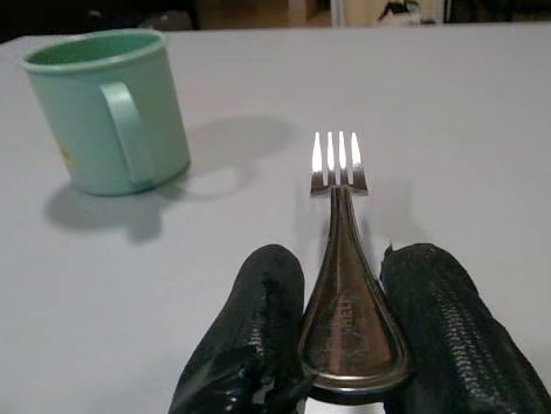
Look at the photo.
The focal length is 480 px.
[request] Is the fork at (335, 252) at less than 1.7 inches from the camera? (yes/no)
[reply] No
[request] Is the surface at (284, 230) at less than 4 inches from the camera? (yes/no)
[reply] No
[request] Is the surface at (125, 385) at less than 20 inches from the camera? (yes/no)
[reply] Yes
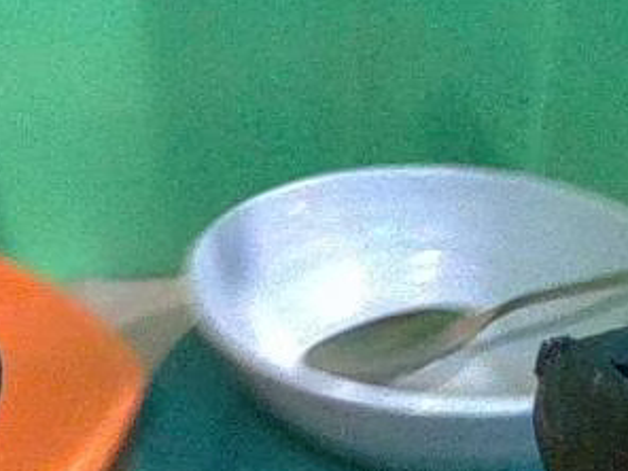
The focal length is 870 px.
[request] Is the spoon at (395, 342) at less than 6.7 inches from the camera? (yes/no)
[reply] No
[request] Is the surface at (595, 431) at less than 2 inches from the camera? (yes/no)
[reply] No
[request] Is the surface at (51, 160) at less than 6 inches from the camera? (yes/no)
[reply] No
